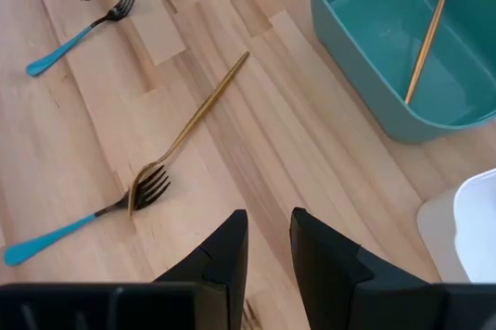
(1) For someone behind the camera facing the same way, is the gold fork near 424,51 on their left-hand side?
A) yes
B) no
Solution: B
(2) If the gold fork near 424,51 were knocked straight sideways toward the farther of the photo's left and right edges, which edge would it head for, right or left?
A) left
B) right
Solution: A
